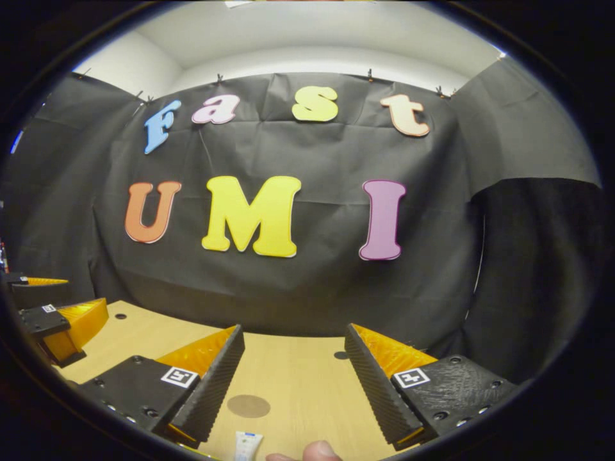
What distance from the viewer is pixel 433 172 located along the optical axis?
679 millimetres

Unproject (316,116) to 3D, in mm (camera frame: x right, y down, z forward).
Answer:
(43, -569, 771)

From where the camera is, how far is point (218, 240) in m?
0.679

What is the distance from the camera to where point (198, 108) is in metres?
0.764

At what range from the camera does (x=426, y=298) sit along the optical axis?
0.635m

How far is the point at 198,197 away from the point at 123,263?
48.1 centimetres

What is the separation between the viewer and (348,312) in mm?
673

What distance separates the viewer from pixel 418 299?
0.643 m

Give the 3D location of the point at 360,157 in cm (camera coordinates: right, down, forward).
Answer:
(20.3, -31.4, 71.2)

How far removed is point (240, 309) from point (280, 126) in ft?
2.725

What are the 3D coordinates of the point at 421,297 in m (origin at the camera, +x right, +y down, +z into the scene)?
(0.426, 0.277, 0.642)

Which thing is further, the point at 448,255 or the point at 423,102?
the point at 423,102

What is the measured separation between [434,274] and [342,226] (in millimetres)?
410

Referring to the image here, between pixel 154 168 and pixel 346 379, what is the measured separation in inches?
46.08

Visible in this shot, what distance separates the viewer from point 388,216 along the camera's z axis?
667 millimetres

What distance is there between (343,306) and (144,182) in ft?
3.379

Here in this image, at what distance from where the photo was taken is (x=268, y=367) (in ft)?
1.466

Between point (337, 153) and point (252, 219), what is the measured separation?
417 mm

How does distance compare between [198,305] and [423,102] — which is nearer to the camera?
[198,305]

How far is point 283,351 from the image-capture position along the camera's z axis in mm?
551
